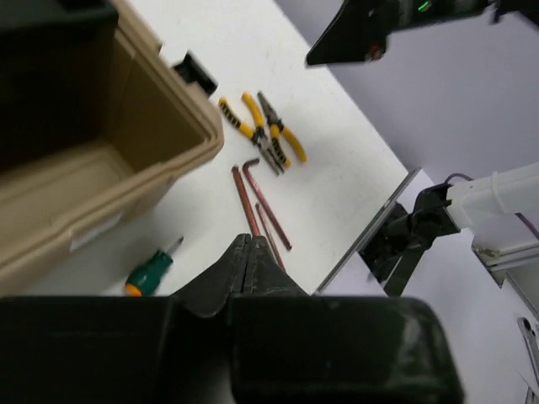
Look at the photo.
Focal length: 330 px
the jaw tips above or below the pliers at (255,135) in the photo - below
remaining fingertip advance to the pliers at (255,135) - 38 centimeters
